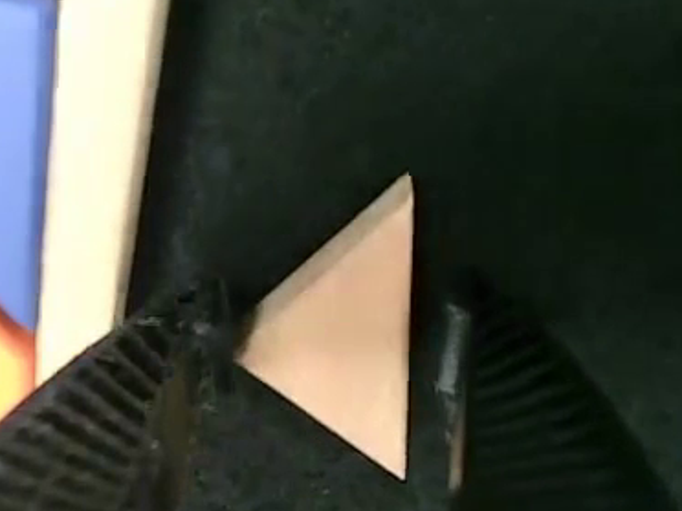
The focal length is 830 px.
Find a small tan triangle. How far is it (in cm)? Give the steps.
Pixel: (330, 341)
Endpoints: (257, 322), (407, 327)
Apparent size = √((407 − 257)² + (327 − 322)²) = 150 px
Real size ≈ 2.0 cm
Depth = focal length × real size / apparent size = 830 × 2.0 / 150 = 11.1 cm
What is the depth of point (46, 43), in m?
0.088
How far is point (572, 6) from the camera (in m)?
0.090
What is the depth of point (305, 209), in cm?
10.6
